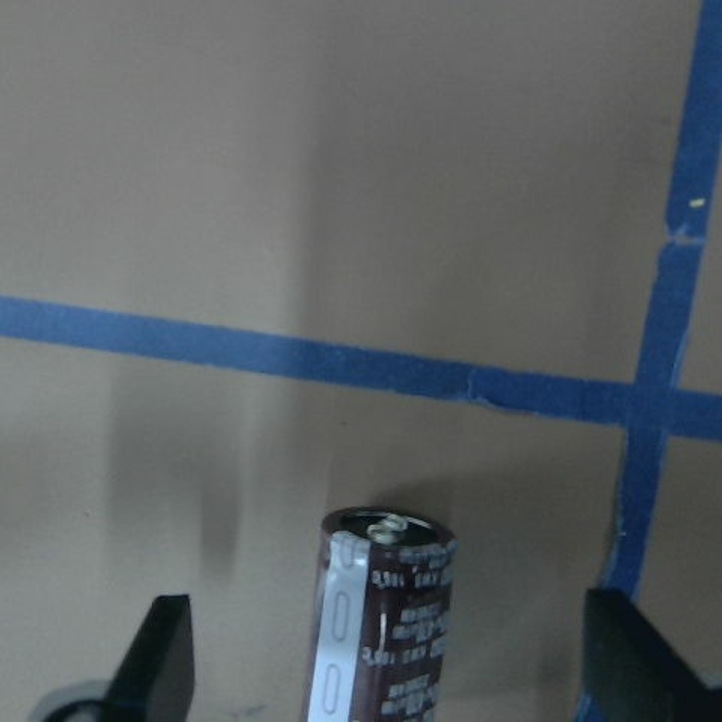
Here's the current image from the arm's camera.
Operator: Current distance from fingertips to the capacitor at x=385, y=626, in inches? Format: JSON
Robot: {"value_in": 0.8}
